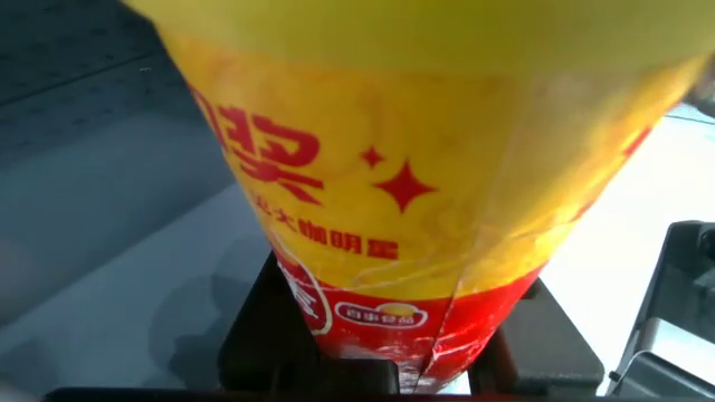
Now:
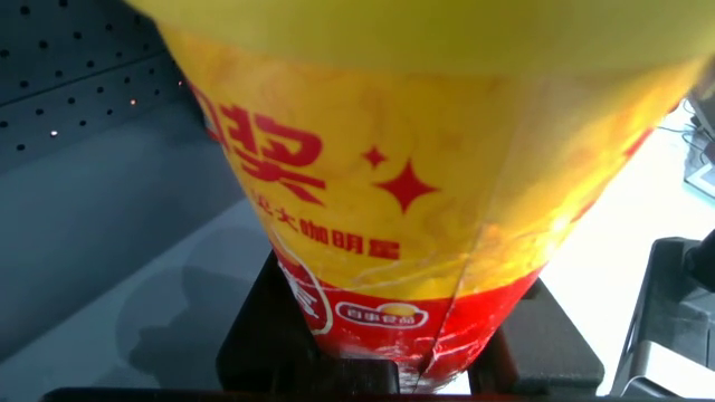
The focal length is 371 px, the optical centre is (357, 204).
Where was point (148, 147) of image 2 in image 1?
[158, 136]
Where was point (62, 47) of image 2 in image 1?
[80, 43]
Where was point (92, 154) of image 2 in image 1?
[107, 142]
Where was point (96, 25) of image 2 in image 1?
[110, 22]
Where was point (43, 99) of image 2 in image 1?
[63, 91]
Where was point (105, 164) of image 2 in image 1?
[118, 150]
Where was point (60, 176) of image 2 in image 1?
[79, 161]
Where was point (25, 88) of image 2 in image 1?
[48, 80]
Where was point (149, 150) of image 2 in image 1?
[158, 138]
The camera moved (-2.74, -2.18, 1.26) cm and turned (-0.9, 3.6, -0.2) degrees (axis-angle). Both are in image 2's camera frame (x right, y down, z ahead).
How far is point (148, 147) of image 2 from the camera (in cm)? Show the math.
Same point in image 1: (158, 136)
Lens distortion: small
Corrected for the turn = (158, 136) rotated by (0.9, -3.6, 0.2) degrees = (126, 127)
Parallax in x = 126 - 148 = -22 px
Pixels from centre = 126 - 357 = -231 px
Depth = (focal length * move right - pixels from centre * move ahead) / parallax = (371 * (-2.74) - (-231) * 1.26) / (-22) = (-1016.54 - (-291.06)) / (-22) = -725.48 / (-22) = 33.0 cm
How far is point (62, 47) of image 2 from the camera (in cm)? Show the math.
Same point in image 1: (80, 43)
Lens distortion: small
Corrected for the turn = (80, 43) rotated by (0.9, -3.6, 0.2) degrees = (40, 26)
Parallax in x = 40 - 62 = -22 px
Pixels from centre = 40 - 357 = -317 px
Depth = (focal length * move right - pixels from centre * move ahead) / parallax = (371 * (-2.74) - (-317) * 1.26) / (-22) = (-1016.54 - (-399.42)) / (-22) = -617.12 / (-22) = 28.1 cm
